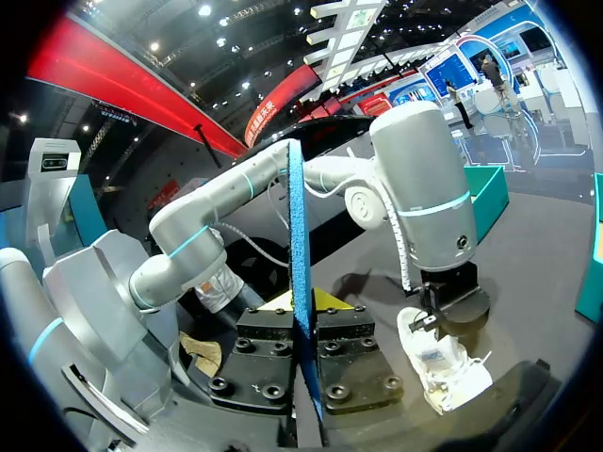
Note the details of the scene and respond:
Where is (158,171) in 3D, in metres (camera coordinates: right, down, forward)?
(-4.882, -1.514, 5.219)

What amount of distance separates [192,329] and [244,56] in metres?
6.811

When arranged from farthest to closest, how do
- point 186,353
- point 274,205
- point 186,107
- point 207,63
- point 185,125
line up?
1. point 185,125
2. point 186,107
3. point 207,63
4. point 274,205
5. point 186,353

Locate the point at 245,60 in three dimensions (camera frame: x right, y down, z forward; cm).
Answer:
(-175.7, -457.5, 431.7)

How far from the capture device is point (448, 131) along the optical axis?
6.15 inches

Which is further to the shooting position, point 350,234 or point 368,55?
point 368,55

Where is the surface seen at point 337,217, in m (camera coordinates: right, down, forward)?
(0.454, 0.008, 2.807)

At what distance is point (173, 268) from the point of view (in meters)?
0.358

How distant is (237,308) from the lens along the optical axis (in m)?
1.455

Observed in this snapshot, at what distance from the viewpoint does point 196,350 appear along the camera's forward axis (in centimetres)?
141.4

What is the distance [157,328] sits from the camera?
37.0 centimetres

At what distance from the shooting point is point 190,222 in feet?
1.249

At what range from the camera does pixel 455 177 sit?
15.5 cm

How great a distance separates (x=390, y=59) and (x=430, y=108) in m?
8.683

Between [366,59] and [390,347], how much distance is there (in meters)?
8.478

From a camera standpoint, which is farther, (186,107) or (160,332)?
(186,107)

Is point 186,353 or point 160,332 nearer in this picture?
point 160,332

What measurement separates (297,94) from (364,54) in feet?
10.753

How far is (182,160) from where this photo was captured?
5364 mm

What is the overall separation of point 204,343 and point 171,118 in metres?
5.953

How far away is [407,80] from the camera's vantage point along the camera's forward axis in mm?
5414

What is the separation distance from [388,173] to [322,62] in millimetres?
7608

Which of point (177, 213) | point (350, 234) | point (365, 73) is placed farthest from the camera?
point (365, 73)
